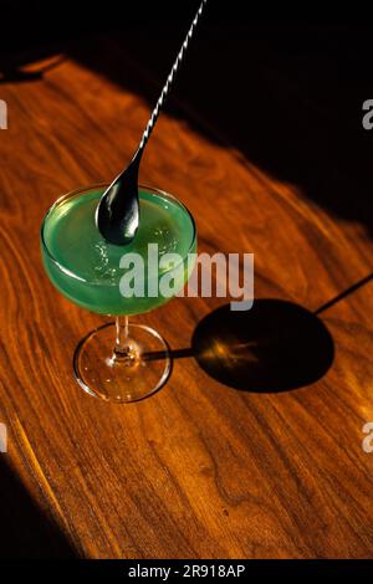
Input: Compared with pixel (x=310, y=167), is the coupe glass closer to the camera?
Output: yes
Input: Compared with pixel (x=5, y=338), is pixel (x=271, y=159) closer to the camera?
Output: no
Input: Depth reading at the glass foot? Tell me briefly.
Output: About 0.745m.
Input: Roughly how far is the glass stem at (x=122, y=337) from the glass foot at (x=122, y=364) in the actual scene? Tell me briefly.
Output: Roughly 0.018m in a straight line.
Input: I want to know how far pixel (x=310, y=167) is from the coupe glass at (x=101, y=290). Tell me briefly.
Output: Around 0.283m.
